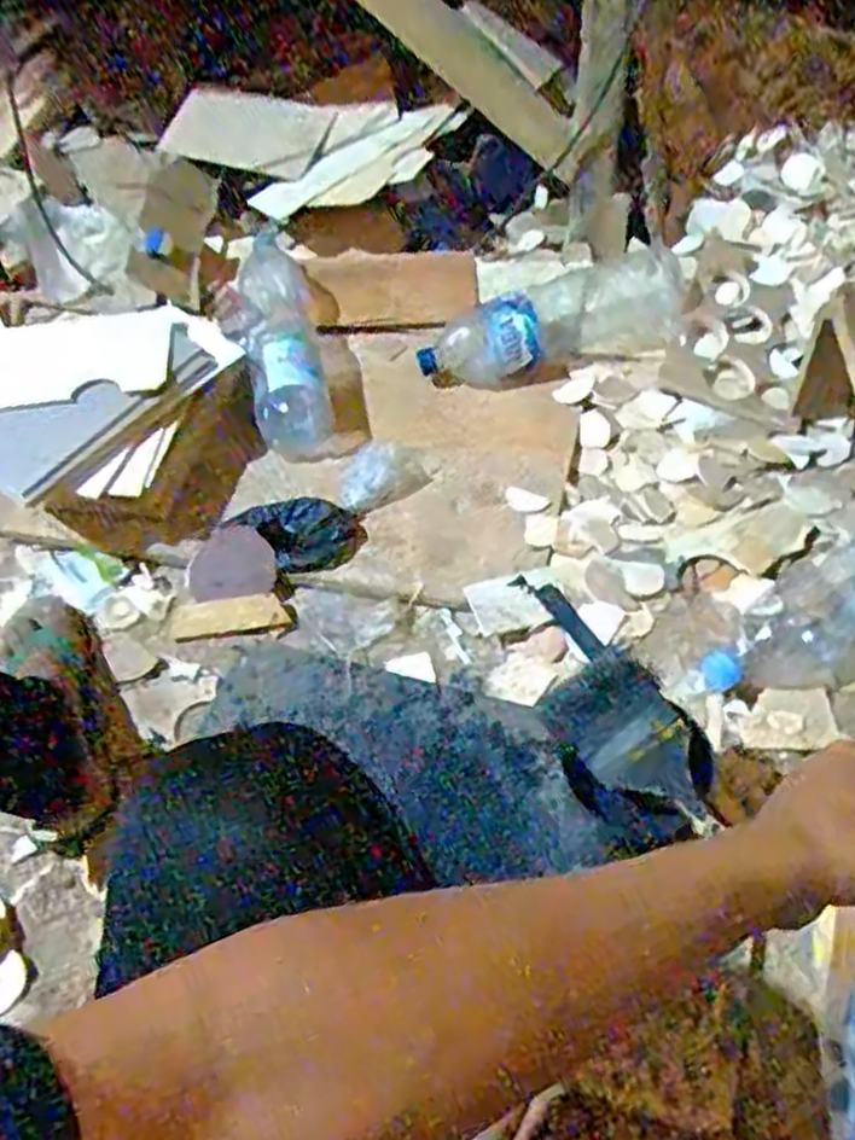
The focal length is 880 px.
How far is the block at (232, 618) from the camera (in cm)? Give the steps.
Edges: (169, 624), (292, 611)
True size ≈ 12.9 cm
Apparent size = √((292 - 169)² + (624 - 611)²) = 124 px
Depth = focal length · true size / apparent size = 880 · 12.9 / 124 = 91.5 cm
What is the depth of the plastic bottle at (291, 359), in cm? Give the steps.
Edges: (258, 233), (340, 456)
True size ≈ 29.2 cm
Apparent size = √((340 - 258)² + (456 - 233)²) = 238 px
Depth = focal length · true size / apparent size = 880 · 29.2 / 238 = 108.0 cm
